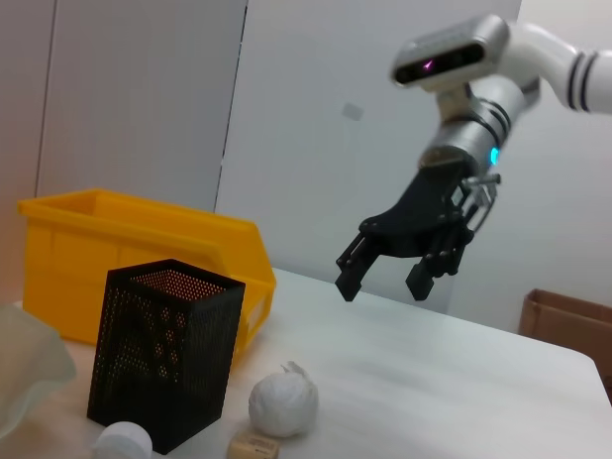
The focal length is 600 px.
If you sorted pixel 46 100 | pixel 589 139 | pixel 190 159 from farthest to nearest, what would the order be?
1. pixel 589 139
2. pixel 190 159
3. pixel 46 100

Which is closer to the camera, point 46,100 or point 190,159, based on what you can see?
point 46,100

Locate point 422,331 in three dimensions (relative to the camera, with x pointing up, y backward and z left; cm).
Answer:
(-13.3, -79.1, -15.2)

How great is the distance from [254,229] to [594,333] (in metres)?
2.393

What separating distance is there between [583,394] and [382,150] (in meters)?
0.436

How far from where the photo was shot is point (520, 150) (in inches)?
96.94

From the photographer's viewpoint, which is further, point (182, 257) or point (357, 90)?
point (357, 90)

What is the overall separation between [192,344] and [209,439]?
0.084 metres

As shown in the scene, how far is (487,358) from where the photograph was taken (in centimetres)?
73.4

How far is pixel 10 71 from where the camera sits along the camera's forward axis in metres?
0.552

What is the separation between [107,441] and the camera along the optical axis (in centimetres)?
33.3

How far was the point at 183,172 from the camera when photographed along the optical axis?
890 millimetres

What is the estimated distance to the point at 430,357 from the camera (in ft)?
2.290

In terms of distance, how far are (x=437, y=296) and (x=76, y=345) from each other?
21.99 inches

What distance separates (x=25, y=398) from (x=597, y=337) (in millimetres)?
2678

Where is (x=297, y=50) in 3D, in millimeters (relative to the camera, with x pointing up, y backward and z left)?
(279, -942, 13)

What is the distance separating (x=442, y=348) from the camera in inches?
29.03

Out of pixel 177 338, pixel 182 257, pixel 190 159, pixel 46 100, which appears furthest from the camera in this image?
pixel 190 159

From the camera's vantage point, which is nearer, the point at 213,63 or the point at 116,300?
the point at 116,300

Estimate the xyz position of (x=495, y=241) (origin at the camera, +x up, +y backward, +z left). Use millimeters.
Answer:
(-50, -2550, -793)

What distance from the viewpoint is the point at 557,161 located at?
243.8cm

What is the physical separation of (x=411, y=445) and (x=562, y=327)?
2418 millimetres

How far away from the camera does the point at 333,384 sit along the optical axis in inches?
22.68
